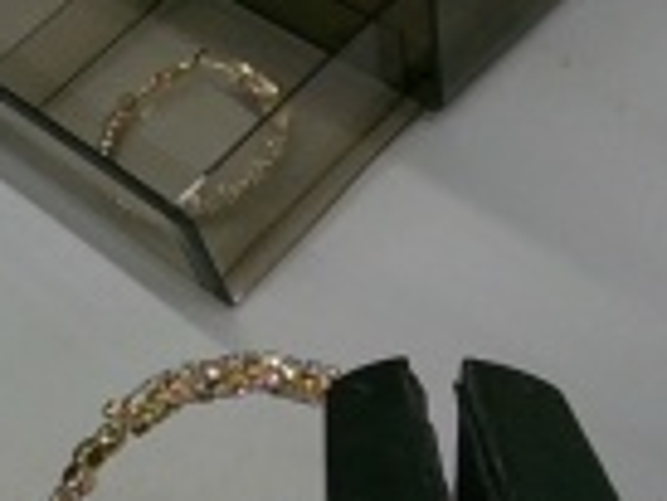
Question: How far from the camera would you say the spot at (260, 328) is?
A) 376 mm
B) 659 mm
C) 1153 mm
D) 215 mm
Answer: D)

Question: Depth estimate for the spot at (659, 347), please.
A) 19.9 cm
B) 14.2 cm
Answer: A)

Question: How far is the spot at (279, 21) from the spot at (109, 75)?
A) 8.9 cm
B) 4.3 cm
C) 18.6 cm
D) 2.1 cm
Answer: B)

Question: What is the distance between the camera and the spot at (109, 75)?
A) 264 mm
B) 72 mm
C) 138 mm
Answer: A)

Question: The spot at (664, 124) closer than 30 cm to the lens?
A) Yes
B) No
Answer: A)

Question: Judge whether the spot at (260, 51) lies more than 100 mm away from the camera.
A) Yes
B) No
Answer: A)

